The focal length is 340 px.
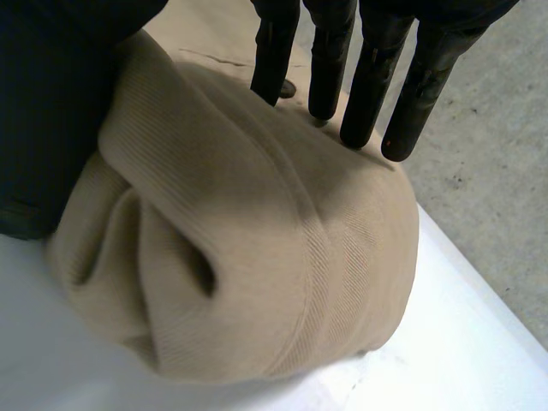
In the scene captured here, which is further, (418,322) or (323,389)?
(418,322)

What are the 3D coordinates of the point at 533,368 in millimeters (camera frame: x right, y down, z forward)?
(298, 188, 380)

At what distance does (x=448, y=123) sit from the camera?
22.90 inches

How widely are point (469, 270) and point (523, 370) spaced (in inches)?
7.74

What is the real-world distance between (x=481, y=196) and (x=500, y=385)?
381mm

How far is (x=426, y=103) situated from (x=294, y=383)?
109 mm

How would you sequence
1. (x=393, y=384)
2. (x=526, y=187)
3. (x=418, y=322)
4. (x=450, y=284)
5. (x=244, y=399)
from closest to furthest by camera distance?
1. (x=244, y=399)
2. (x=393, y=384)
3. (x=418, y=322)
4. (x=450, y=284)
5. (x=526, y=187)

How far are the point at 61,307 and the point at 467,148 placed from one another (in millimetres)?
632

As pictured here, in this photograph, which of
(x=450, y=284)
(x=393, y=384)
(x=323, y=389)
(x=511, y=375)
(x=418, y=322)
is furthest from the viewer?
(x=450, y=284)

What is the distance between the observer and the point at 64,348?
7.8cm

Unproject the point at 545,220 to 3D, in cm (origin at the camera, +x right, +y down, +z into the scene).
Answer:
(42.9, 2.8, 52.1)

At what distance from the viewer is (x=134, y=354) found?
0.085m

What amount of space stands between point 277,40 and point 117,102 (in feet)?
0.260

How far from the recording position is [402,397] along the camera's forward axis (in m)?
0.160

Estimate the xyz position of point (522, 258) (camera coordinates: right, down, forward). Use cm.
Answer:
(40.7, 9.0, 54.0)

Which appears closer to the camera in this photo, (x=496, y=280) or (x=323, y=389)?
(x=323, y=389)

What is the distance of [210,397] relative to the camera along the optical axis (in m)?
0.095

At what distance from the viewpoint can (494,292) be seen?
1.842ft

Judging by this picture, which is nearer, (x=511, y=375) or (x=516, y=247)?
(x=511, y=375)

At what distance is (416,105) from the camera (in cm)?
11.7

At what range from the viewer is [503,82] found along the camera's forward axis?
0.537 meters

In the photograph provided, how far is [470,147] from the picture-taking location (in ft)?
1.859

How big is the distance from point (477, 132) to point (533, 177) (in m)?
0.109
